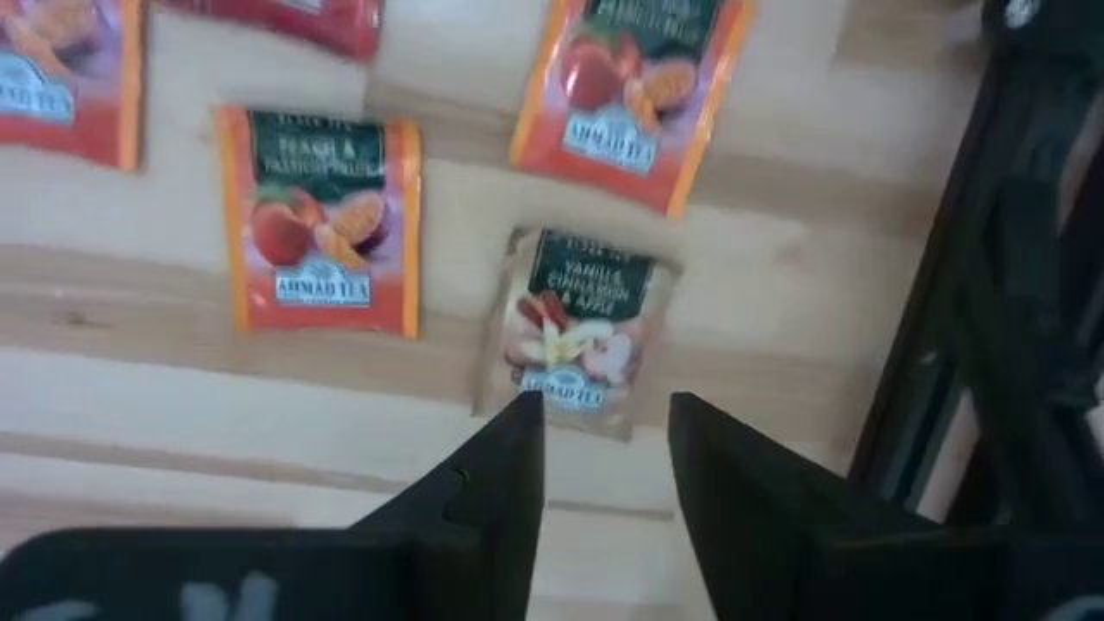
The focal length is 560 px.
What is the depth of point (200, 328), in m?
0.201
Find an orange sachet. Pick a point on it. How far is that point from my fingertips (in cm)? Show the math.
Where the fingertips would meet: at (609, 409), depth ≈ 10.9 cm
Orange sachet: at (633, 57), depth ≈ 18.7 cm
Ahead = object depth - fingertip depth = 18.7 - 10.9 = 7.8 cm
Right of the fingertips ≈ 1.6 cm
Down from the fingertips ≈ -10.4 cm
Straight-line distance = √(ahead² + right² + down²) = √(7.8² + 1.6² + (-10.4)²) = 13.1 cm
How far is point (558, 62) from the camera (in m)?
0.185
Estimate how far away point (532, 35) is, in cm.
18.4
